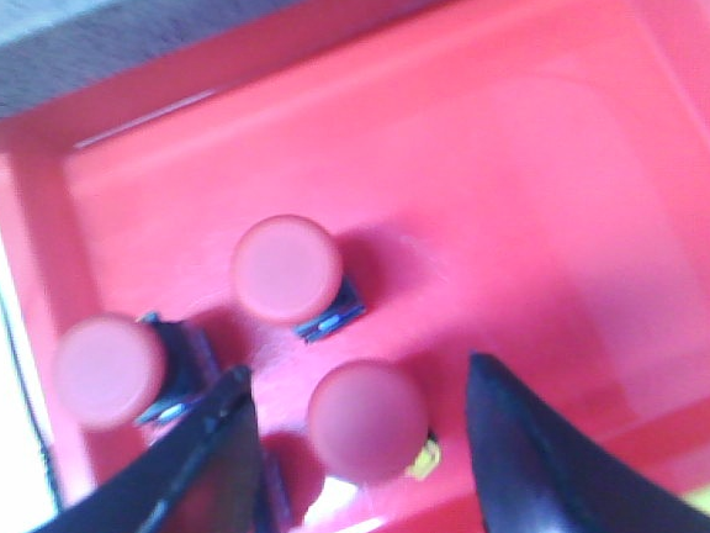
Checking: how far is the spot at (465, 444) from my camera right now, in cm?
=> ~25.9 cm
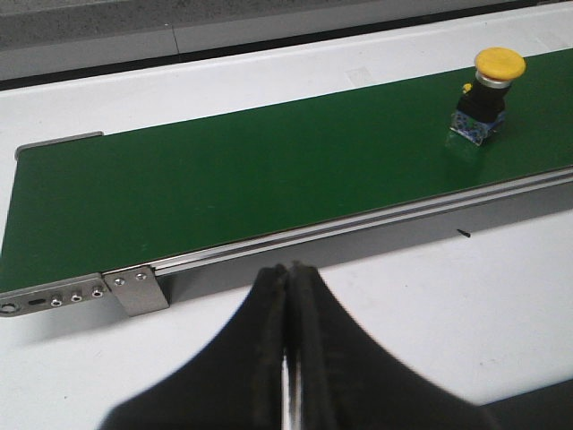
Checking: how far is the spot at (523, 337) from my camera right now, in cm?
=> ~35.3 cm
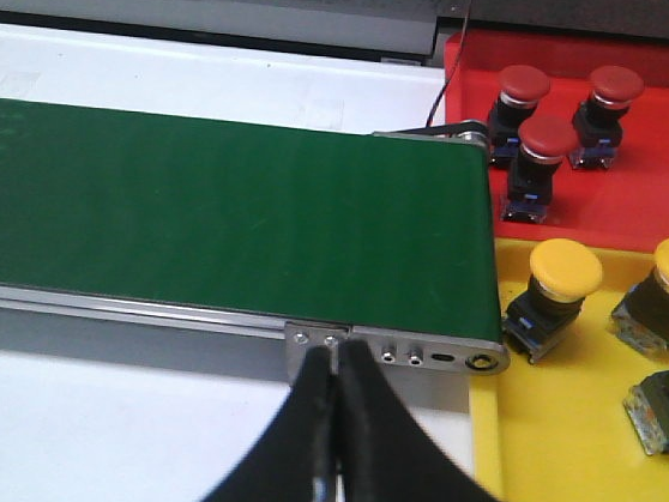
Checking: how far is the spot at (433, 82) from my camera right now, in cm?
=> ~55.1 cm
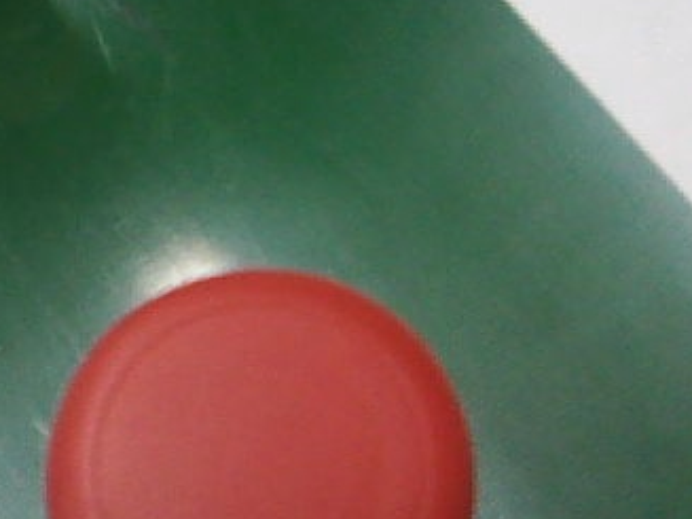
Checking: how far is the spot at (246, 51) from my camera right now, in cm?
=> ~20.7 cm
